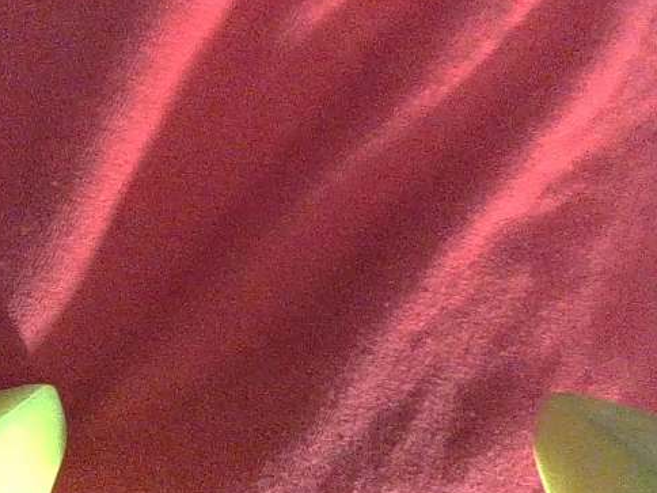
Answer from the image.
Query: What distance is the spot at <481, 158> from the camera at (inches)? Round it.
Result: around 5 in
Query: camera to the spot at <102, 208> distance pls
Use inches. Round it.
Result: around 4 in
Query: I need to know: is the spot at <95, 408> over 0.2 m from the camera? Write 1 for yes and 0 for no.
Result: 0
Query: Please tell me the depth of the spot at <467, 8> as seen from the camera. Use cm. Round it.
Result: around 12 cm
